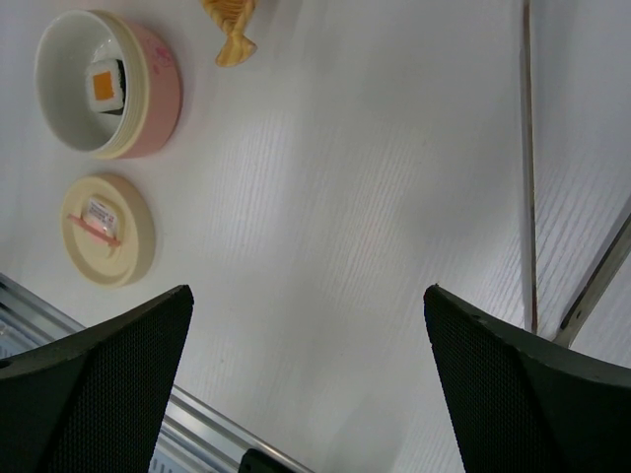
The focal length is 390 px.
- sideways offset the lid at (108, 236) vs gripper
- 198 mm left
- Looking at the image, how far left or right of the fingertips is the white sushi-like roll?
- 171 mm left
- Tell me whether the jaws would still fall short of the white sushi-like roll once pushed 390 mm along their axis. Answer yes or no.
- no
- After going 79 mm forward, am I still short of the lid at (108, 236)? Answer yes or no.
- yes
